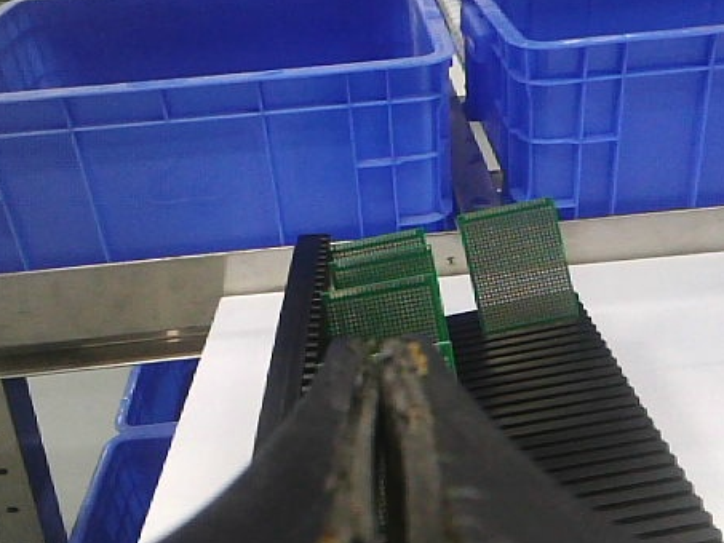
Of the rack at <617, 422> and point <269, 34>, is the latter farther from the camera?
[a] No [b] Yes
b
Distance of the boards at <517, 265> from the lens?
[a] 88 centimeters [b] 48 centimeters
b
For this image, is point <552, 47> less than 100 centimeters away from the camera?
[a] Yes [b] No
a
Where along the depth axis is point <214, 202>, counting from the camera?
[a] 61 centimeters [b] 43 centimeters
a
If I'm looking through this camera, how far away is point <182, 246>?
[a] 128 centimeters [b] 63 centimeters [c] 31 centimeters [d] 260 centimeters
b
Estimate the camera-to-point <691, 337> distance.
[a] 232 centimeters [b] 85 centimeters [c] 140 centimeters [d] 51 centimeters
d
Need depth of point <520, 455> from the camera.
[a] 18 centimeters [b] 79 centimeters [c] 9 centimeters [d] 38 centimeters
c
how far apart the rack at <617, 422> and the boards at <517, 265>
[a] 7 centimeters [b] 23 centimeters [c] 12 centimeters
c
